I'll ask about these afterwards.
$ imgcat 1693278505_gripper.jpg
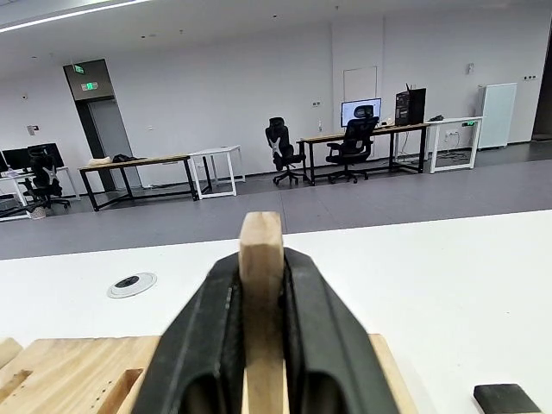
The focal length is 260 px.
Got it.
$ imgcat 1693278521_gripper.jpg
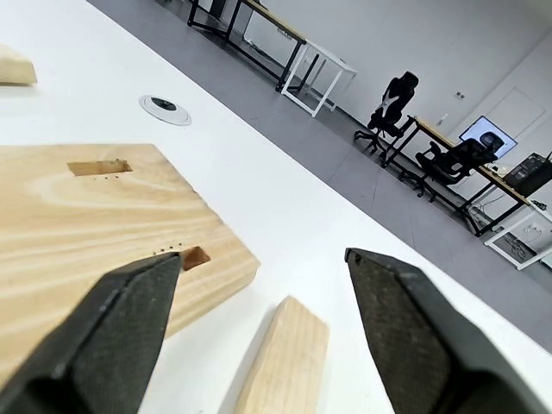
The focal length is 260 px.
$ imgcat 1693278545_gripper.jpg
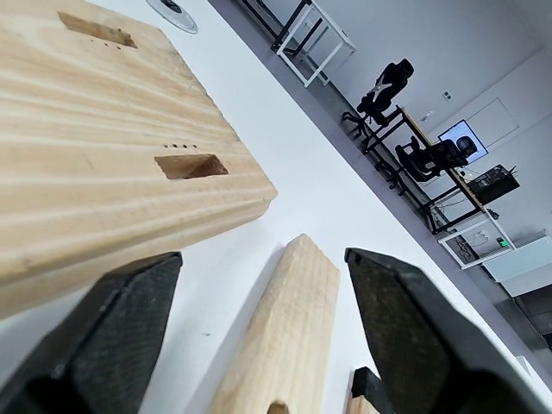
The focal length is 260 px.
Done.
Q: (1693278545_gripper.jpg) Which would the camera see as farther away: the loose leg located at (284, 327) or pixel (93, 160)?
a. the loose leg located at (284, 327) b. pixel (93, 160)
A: a
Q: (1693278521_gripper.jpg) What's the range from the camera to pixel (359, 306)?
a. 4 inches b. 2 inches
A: a
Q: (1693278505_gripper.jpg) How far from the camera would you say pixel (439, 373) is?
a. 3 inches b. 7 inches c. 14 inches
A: b
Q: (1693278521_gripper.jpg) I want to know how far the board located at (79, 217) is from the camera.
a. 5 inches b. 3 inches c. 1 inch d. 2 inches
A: a
